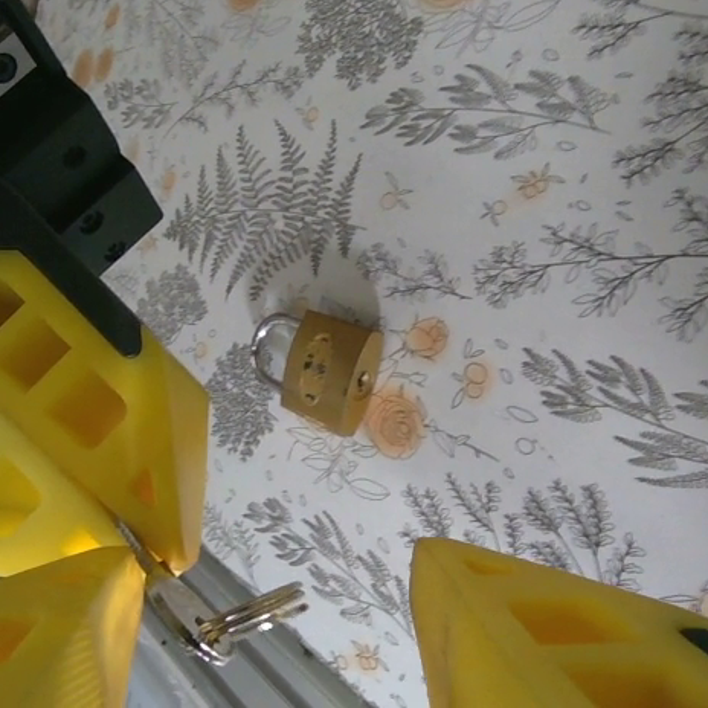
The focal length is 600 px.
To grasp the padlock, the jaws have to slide right.
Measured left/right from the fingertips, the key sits 1.8 cm left.
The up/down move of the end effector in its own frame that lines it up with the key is 0.3 cm down.
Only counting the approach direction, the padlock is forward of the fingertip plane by 15.9 cm.
